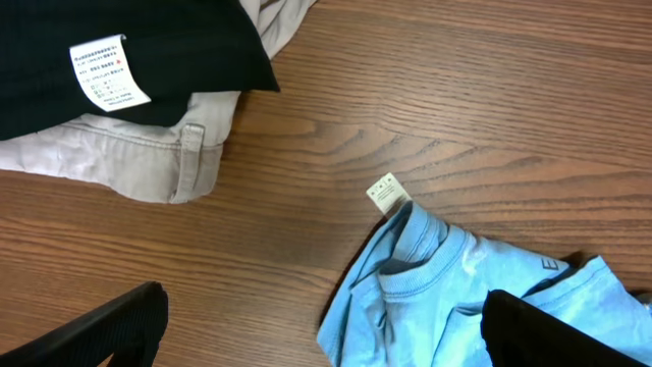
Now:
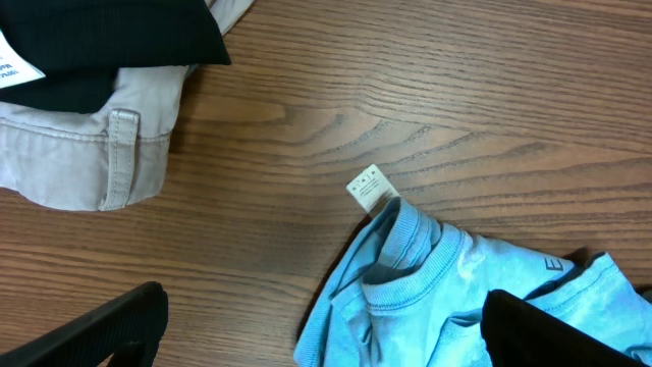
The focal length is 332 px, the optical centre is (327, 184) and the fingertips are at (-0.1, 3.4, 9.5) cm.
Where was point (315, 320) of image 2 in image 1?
[336, 307]
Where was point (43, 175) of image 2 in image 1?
[131, 174]
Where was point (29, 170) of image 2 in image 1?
[121, 170]
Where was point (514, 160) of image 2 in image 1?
[514, 171]
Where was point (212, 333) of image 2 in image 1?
[246, 317]
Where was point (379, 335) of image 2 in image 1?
[392, 319]
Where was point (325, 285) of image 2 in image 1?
[346, 277]
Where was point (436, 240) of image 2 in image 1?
[443, 238]
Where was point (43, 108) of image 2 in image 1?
[137, 122]
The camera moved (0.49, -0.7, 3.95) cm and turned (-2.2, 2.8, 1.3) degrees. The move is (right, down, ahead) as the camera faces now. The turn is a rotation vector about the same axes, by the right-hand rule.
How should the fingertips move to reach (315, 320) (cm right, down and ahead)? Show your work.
In image 1: (336, 307)
Lens distortion: small
Corrected for the turn = (336, 307) rotated by (2.2, -2.8, -1.3) degrees = (322, 293)
Parallax in y = 293 - 320 = -27 px
Pixels from centre = 293 - 184 = 109 px
Depth = (focal length × move down - pixels from centre × move ahead) / parallax = (332 × (-0.7) - 109 × 3.95) / (-27) = (-232.4 - 430.55) / (-27) = -662.95 / (-27) = 24.6 cm
Right of the camera = (x - centre x) × depth / focal length = (315 - 327) × 24.6 / 332 = -0.9 cm
Down from the camera = (y - centre y) × depth / focal length = (320 - 184) × 24.6 / 332 = 10.1 cm
Offset = (right, down, depth) - fingertips = (-0.9, 10.1, 24.6) - (-0.1, 3.4, 9.5) = (-0.8, 6.7, 15.1) cm
Between the fingers? no
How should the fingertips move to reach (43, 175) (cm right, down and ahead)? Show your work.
In image 1: (131, 174)
Lens distortion: small
Corrected for the turn = (131, 174) rotated by (2.2, -2.8, -1.3) degrees = (108, 165)
Parallax in x = 108 - 43 = 65 px
Pixels from centre = 108 - 327 = -219 px
Depth = (focal length × move right - pixels from centre × move ahead) / parallax = (332 × 0.49 - (-219) × 3.95) / 65 = (162.68 - (-865.05)) / 65 = 1027.73 / 65 = 15.8 cm
Right of the camera ≈ -13.7 cm
Down from the camera ≈ -0.4 cm
Offset = (right, down, depth) - fingertips = (-13.7, -0.4, 15.8) - (-0.1, 3.4, 9.5) = (-13.6, -3.8, 6.3) cm
Between the fingers? no
